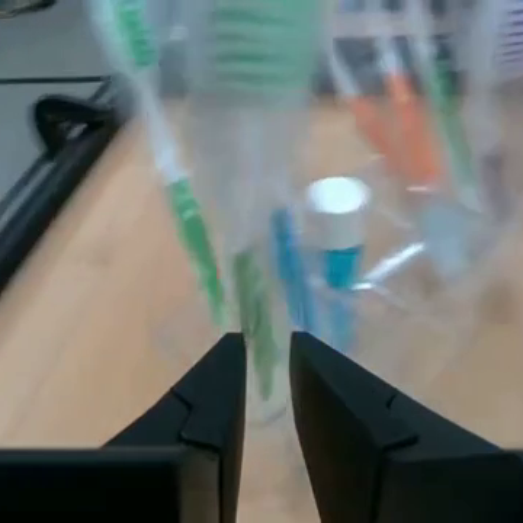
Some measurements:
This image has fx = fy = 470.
Estimate the gripper-frame move that brings the fingertips to the round white cap.
Options: right: 4 centimeters, then down: 2 centimeters, then forward: 8 centimeters | left: 4 centimeters, then down: 2 centimeters, then forward: 8 centimeters | right: 4 centimeters, then up: 2 centimeters, then forward: 8 centimeters | left: 4 centimeters, then up: 2 centimeters, then forward: 8 centimeters
right: 4 centimeters, then up: 2 centimeters, then forward: 8 centimeters
